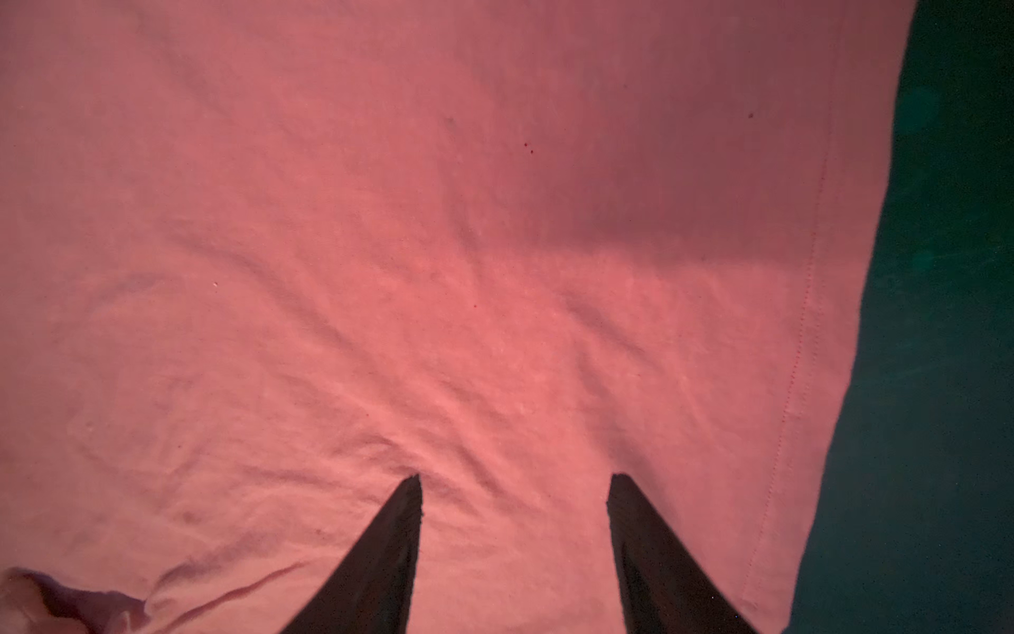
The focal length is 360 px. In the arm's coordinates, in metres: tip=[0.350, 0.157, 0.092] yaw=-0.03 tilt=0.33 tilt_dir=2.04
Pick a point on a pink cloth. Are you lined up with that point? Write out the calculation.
Pink cloth: pixel (477, 243)
Where the gripper would land: (527, 385)
Offset right in the picture ≈ -0.023 m
Offset up in the picture ≈ 0.063 m
Picture right, in the arm's axes = (cos(yaw), sin(yaw)) = (cos(-0.03), sin(-0.03)) = (1.000, -0.030)
Picture up, in the arm's axes = (-sin(yaw), cos(yaw)) = (0.030, 1.000)
Move = offset right × picture right + offset up × picture up = -0.023 × (1.000, -0.030) + 0.063 × (0.030, 1.000) = (-0.021, 0.064) m
New position = tip + move = (0.350, 0.157) + (-0.021, 0.064) = (0.329, 0.221) m
Length of the move = √((-0.021)² + 0.064²) = 0.067 m
Lined up (within 0.02 m)? 0.067 ≥ 0.02, so no
